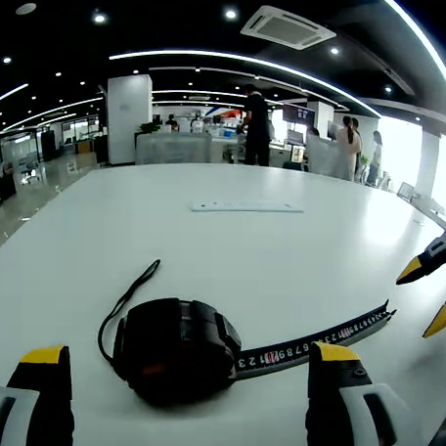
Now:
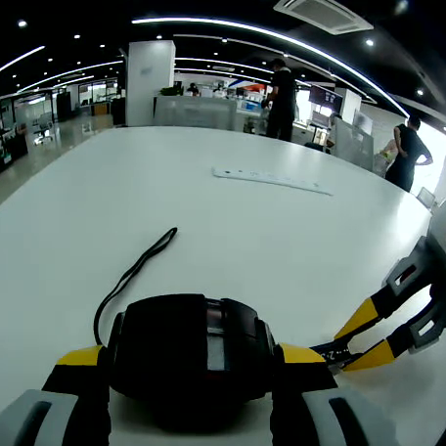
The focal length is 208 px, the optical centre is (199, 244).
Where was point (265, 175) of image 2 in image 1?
[239, 203]
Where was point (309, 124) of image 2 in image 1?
[286, 143]
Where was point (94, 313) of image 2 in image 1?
[97, 332]
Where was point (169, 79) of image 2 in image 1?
[148, 114]
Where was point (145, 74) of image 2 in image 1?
[124, 110]
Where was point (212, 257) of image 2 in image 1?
[191, 281]
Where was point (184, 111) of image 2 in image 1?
[163, 146]
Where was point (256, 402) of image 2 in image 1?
[233, 388]
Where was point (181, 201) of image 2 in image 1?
[163, 237]
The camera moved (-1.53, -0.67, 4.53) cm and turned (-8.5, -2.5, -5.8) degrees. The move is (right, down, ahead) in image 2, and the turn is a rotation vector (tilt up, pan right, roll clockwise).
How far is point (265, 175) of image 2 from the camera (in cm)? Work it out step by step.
Same point in image 1: (239, 203)
Lens distortion: too large to triangulate
Depth ≈ 42.7 cm
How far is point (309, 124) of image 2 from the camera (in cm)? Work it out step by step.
Same point in image 1: (286, 143)
Lens distortion: too large to triangulate
Depth ≈ 317.7 cm
